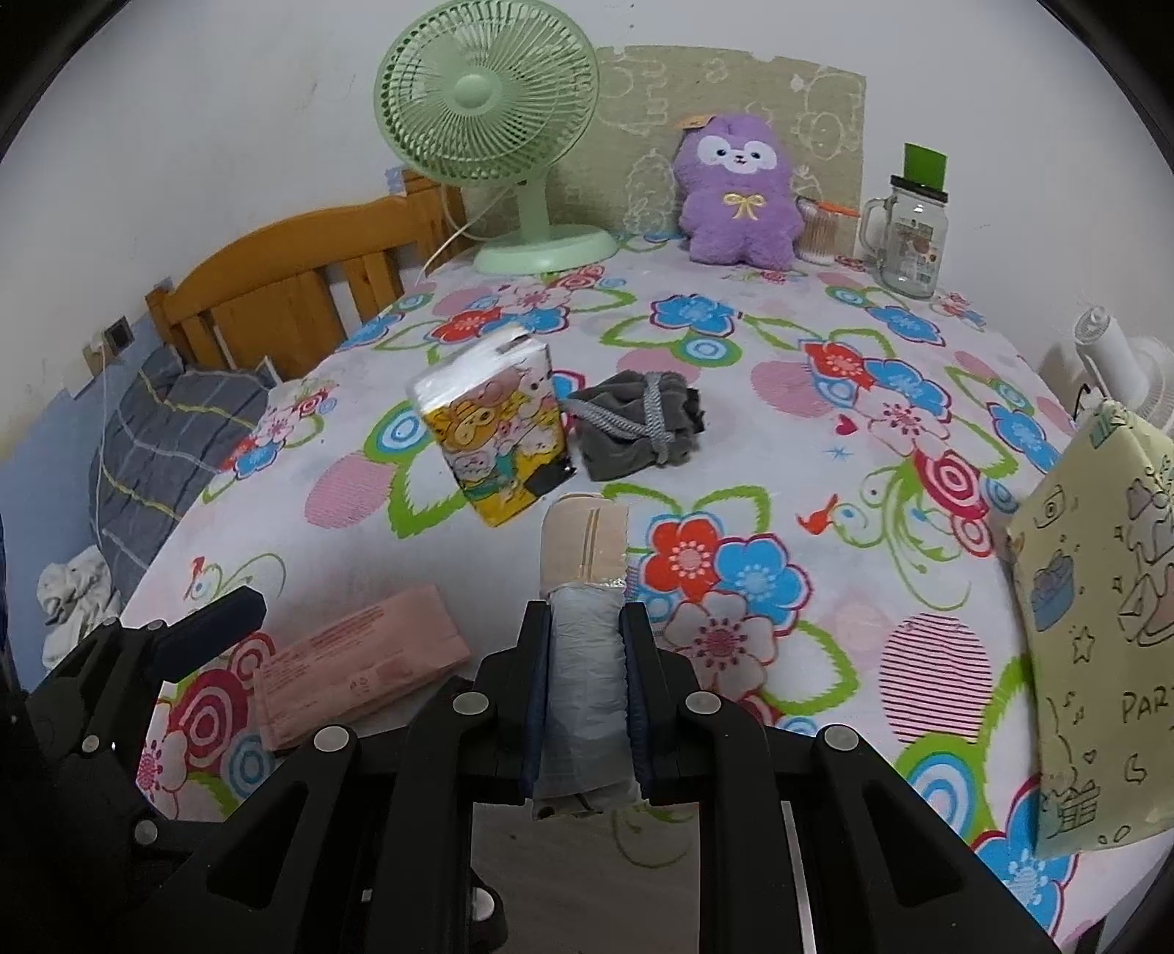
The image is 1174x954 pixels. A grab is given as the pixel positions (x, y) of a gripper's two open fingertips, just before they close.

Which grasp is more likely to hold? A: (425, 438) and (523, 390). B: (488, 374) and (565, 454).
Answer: B

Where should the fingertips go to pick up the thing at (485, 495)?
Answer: [[399, 486], [591, 396]]

